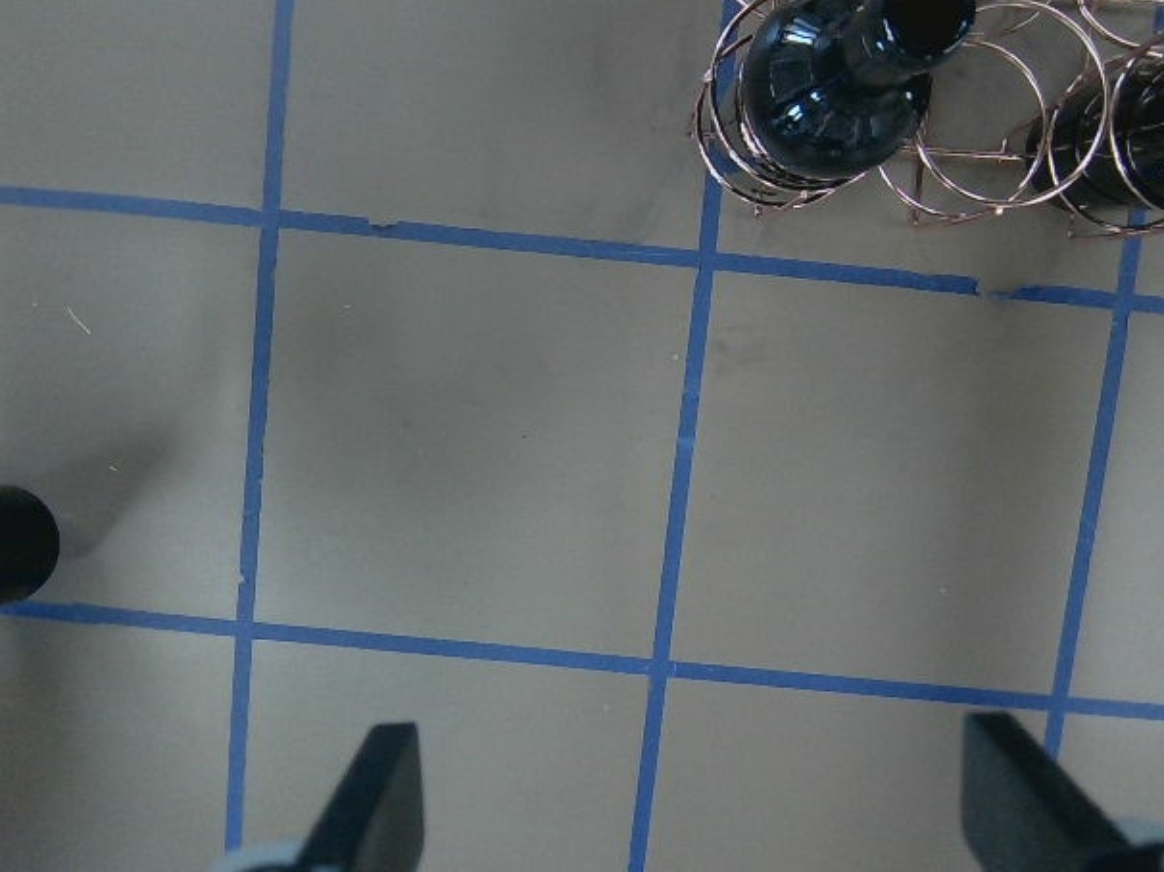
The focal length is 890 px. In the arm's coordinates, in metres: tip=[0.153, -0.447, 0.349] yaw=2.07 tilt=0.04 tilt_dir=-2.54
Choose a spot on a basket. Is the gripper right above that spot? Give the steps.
Basket: at (997, 131)
Going straight down, the gripper lands at: (645, 479)
Offset right in the image ≈ 0.198 m
Offset up in the image ≈ 0.192 m
Image right, in the arm's axes = (cos(yaw), sin(yaw)) = (cos(2.07), sin(2.07)) = (-0.479, 0.878)
Image up, in the arm's axes = (-sin(yaw), cos(yaw)) = (-0.878, -0.479)
Move = offset right * image right + offset up * image up = 0.198 * (-0.479, 0.878) + 0.192 * (-0.878, -0.479) = (-0.263, 0.082) m
Target = tip + move = (0.153, -0.447) + (-0.263, 0.082) = (-0.110, -0.365) m
Length of the move = sqrt((-0.263)^2 + 0.082^2) = 0.275 m
Lined up (within 0.02 m)? 0.275 >= 0.02, so no
